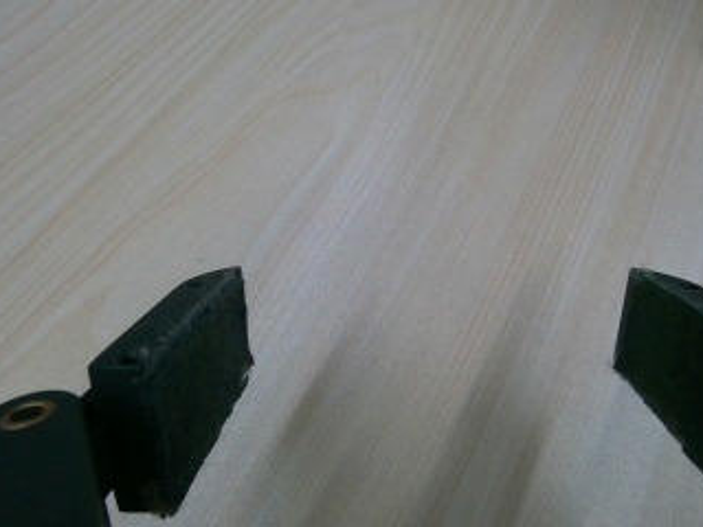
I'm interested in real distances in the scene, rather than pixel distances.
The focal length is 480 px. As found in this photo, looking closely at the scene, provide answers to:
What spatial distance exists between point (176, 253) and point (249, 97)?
6.4 centimetres

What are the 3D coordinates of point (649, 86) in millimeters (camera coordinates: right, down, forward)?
(110, -65, 166)

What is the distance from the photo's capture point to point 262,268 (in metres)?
0.143

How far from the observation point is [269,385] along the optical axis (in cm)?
12.8

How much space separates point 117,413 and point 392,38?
167 millimetres

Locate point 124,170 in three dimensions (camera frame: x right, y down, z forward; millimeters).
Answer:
(-74, -31, 163)

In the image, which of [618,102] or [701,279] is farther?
[618,102]

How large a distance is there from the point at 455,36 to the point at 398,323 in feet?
0.394

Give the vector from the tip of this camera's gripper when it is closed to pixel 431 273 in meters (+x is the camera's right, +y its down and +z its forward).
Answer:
(0.005, -0.005, 0.027)

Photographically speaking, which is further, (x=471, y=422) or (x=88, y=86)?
(x=88, y=86)

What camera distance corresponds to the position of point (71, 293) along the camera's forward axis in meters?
0.144

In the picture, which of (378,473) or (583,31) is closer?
(378,473)

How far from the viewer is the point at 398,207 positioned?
0.150 metres

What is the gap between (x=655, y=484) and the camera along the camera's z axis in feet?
0.362

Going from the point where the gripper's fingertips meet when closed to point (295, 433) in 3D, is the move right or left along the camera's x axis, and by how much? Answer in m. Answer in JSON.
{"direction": "left", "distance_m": 0.033}

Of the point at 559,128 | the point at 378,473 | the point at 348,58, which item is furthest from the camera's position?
the point at 348,58

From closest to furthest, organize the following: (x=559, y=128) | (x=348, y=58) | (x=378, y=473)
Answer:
(x=378, y=473) → (x=559, y=128) → (x=348, y=58)

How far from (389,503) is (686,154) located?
146mm

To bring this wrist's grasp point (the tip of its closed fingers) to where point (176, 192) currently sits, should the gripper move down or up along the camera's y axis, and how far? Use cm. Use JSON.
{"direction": "up", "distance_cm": 3.0}

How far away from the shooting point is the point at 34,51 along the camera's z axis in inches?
7.54

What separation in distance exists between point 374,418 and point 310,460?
0.061ft

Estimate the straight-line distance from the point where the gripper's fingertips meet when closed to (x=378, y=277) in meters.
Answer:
0.030

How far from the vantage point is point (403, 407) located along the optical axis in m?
0.123

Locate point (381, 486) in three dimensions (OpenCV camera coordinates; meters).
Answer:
(0.007, 0.054, 0.115)

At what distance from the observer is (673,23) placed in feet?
0.594

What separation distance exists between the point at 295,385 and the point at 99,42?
15.7cm

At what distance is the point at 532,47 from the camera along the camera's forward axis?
178 millimetres
